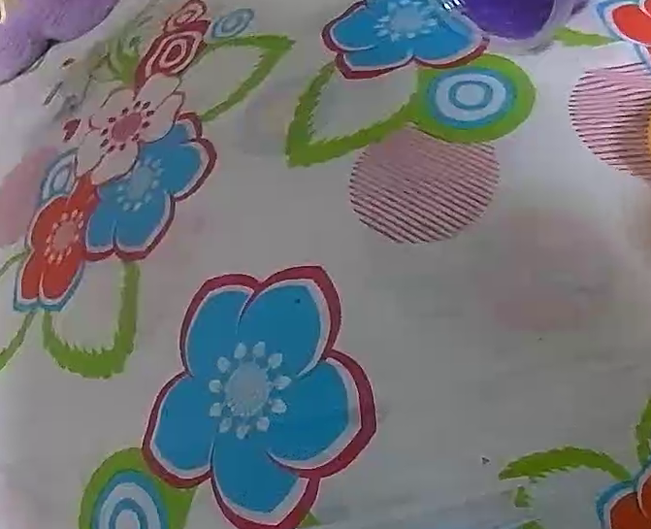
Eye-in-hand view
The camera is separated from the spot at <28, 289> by 28.0 centimeters.
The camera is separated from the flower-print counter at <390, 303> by 19.7 centimeters.
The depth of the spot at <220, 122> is 27.8 centimeters.
